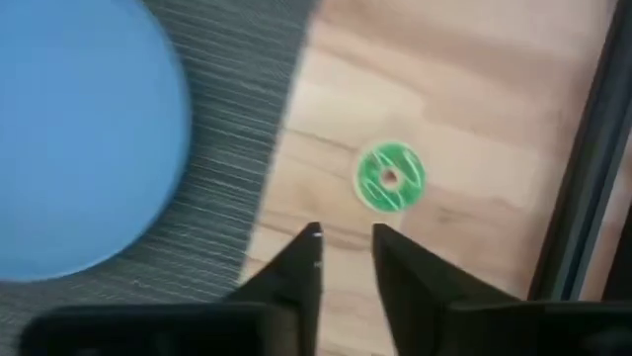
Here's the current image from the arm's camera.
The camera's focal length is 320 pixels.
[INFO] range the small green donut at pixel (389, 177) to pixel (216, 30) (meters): 0.158
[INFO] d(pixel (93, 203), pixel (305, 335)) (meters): 0.207
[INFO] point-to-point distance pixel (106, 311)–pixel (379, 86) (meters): 0.218
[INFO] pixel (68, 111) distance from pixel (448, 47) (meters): 0.264
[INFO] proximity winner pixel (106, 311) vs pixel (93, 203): pixel (106, 311)
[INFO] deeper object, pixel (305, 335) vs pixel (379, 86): pixel (379, 86)
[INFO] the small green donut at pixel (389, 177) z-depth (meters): 0.229
